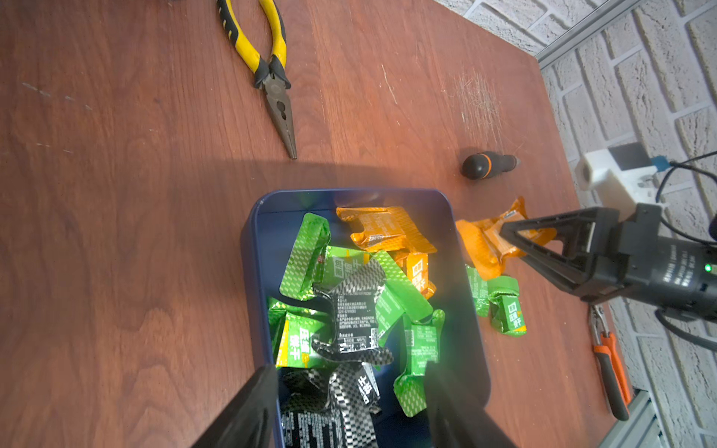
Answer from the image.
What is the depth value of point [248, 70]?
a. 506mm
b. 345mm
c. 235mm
c. 235mm
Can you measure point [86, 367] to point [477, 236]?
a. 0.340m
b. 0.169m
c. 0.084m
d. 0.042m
a. 0.340m
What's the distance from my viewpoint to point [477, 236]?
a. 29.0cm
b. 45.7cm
a. 29.0cm
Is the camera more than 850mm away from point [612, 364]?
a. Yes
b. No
b. No
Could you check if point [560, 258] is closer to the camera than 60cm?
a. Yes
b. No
a. Yes
